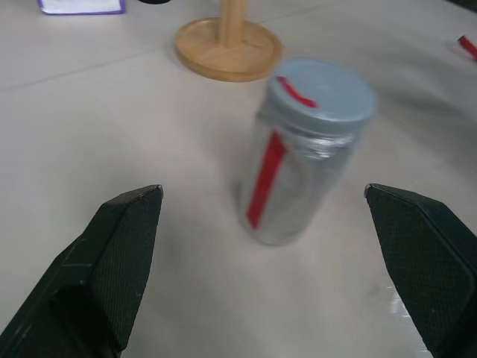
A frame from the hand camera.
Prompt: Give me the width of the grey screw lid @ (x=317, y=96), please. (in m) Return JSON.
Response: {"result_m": 0.049}

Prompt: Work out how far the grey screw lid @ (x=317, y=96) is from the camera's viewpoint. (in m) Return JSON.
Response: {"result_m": 0.127}

